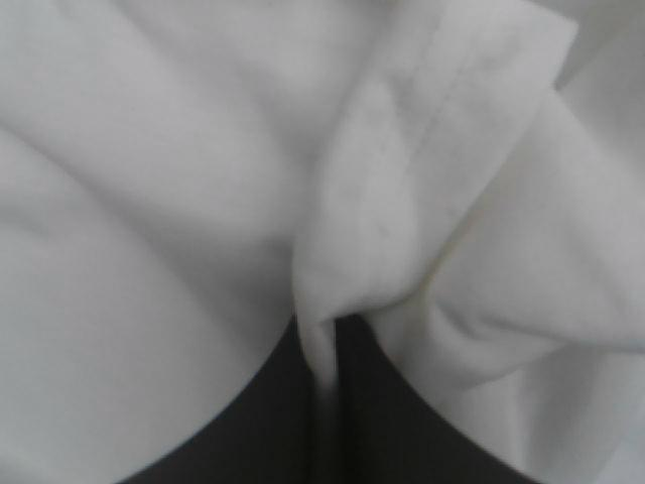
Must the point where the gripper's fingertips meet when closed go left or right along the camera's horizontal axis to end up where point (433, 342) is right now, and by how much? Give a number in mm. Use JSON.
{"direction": "right", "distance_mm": 24}

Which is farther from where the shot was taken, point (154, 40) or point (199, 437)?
point (154, 40)

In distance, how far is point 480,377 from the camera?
0.115m

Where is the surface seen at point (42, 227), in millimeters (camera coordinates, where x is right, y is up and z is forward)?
(-77, -2, 139)

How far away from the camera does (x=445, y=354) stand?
112 mm

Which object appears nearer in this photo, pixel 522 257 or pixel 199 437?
pixel 199 437

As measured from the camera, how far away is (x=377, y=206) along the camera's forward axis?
114 mm

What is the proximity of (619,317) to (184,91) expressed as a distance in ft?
0.363

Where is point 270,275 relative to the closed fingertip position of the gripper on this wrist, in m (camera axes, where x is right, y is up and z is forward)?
(-0.014, 0.017, 0.006)

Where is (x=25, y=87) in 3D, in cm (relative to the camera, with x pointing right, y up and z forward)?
(-7.5, 3.3, 12.8)

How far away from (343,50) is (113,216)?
0.075 meters

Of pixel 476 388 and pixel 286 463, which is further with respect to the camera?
pixel 476 388

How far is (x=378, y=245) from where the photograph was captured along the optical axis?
0.113 meters

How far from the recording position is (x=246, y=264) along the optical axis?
0.128 m

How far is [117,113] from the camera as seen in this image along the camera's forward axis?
0.126m

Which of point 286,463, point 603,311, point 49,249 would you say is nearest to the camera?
point 286,463

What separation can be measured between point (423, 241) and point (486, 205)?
0.053 feet

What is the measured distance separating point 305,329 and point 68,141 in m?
0.079

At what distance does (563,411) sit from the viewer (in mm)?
120

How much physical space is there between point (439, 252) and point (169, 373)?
3.38 inches

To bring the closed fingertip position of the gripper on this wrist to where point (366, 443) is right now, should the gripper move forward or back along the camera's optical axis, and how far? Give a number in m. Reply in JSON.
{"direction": "back", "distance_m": 0.053}

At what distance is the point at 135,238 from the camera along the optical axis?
0.442 feet

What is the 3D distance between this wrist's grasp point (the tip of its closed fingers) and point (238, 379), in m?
0.034

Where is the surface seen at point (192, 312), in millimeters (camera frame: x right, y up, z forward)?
(-35, -26, 138)

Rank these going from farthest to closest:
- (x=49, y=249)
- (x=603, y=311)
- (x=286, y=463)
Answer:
(x=49, y=249) → (x=603, y=311) → (x=286, y=463)

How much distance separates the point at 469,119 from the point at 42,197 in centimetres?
11.2

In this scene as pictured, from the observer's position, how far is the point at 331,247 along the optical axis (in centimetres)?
11.3
